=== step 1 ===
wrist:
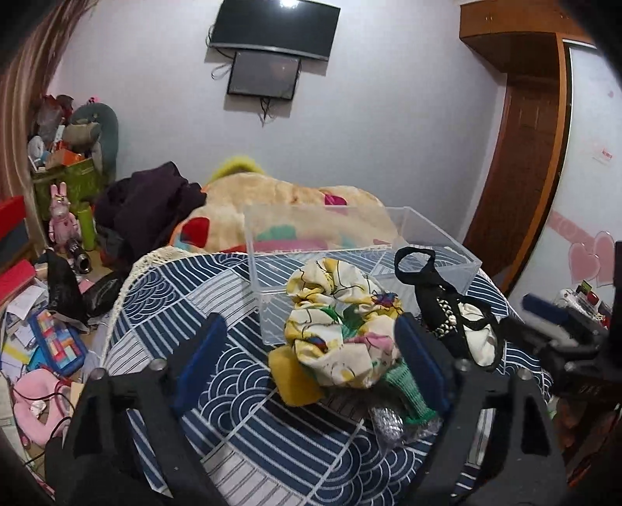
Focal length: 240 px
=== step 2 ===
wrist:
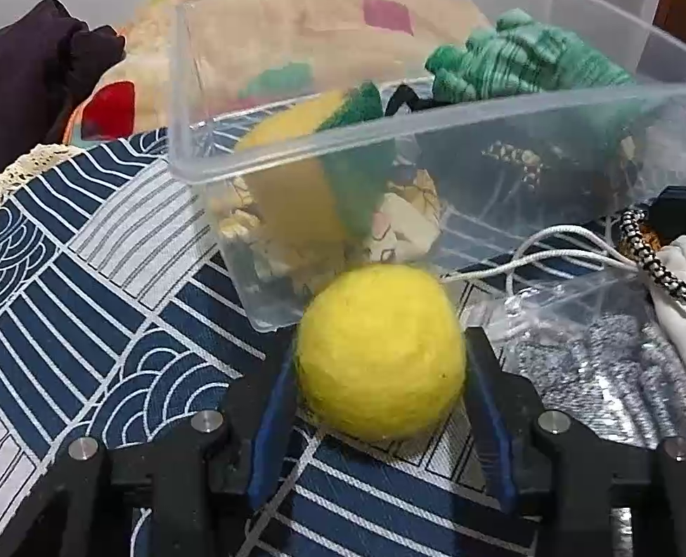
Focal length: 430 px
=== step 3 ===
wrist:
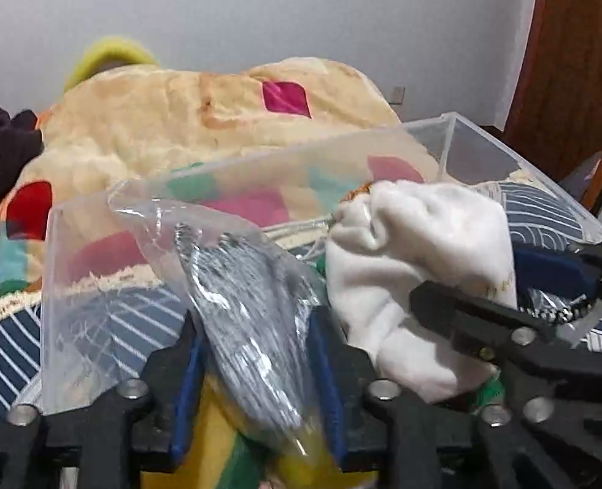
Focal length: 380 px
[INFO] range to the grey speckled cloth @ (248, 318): 11.2 centimetres.
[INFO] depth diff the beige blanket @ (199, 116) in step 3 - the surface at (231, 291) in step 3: 45.1 centimetres.
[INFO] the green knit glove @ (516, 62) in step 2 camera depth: 16.5 centimetres.
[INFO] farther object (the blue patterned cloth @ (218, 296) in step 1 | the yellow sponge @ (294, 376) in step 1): The blue patterned cloth.
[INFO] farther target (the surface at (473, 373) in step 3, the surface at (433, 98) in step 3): The surface at (433, 98) in step 3.
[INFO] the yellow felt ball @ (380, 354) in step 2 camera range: 10.2 centimetres.
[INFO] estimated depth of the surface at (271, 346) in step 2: 11.2 centimetres.
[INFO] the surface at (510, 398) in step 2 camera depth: 8.7 centimetres.
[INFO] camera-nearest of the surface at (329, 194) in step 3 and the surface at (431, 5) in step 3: The surface at (329, 194) in step 3.
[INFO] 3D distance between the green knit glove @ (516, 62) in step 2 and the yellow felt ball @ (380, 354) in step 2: 14.7 centimetres.
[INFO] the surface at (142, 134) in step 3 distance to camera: 53.0 centimetres.
